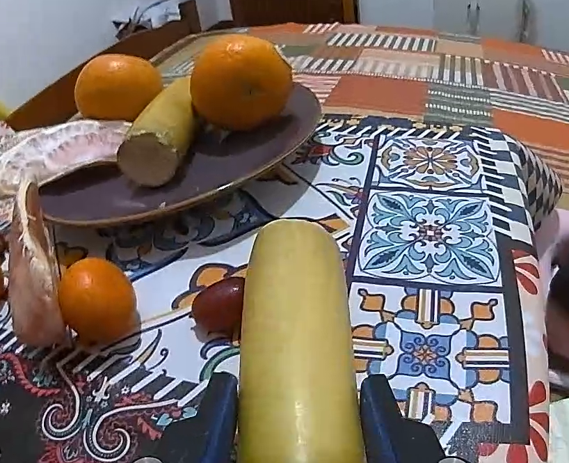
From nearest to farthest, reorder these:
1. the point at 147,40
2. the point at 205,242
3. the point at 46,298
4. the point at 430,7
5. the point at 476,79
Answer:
the point at 46,298, the point at 205,242, the point at 476,79, the point at 147,40, the point at 430,7

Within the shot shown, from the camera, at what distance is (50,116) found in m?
0.84

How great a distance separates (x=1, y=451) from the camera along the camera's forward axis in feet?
0.41

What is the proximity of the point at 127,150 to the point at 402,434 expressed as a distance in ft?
0.66

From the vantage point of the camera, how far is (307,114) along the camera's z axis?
0.853ft

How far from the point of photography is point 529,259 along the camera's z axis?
17.4 cm

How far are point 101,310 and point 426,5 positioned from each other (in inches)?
82.47

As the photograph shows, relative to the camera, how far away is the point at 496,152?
24.6 centimetres

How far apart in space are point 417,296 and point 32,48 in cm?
175.0

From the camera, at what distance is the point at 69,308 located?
0.15m

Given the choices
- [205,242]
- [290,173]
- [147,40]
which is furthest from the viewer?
[147,40]

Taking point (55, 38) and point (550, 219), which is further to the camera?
point (55, 38)

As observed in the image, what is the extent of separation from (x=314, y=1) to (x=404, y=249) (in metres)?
2.70

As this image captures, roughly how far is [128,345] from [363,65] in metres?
0.89

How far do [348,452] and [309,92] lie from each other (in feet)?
0.78

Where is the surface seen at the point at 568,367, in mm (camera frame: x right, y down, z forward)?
(249, 112, 303)

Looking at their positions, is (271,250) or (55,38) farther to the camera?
(55,38)

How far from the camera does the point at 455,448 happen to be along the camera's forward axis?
116mm

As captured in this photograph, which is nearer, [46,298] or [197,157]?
[46,298]

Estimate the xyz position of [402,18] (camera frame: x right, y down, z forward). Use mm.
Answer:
(555, -1045, 1850)

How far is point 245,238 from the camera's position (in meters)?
0.21

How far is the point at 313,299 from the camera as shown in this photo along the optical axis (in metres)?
0.12

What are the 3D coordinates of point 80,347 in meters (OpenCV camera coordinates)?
(-0.088, 0.047, 0.166)
